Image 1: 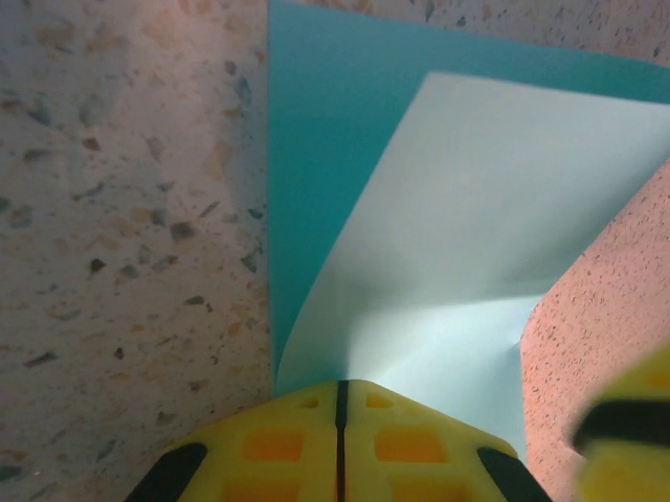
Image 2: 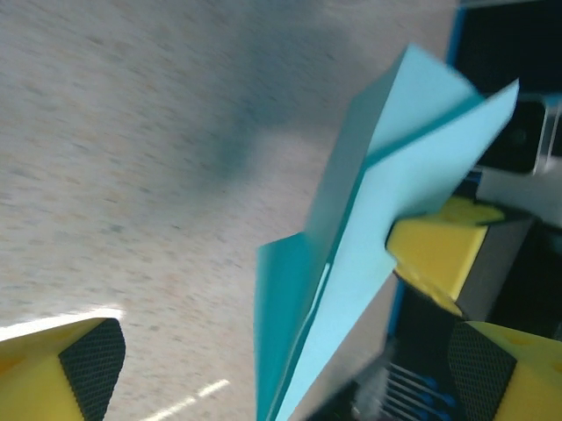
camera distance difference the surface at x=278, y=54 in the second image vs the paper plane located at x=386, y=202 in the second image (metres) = 0.113
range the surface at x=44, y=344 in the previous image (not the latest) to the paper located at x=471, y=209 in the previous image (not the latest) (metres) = 0.087
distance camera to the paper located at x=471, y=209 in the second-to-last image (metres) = 0.098
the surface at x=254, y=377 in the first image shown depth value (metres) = 0.076
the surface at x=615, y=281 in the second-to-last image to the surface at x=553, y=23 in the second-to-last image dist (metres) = 0.148
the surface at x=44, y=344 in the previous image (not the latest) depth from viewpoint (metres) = 0.052
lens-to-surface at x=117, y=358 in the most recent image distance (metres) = 0.090
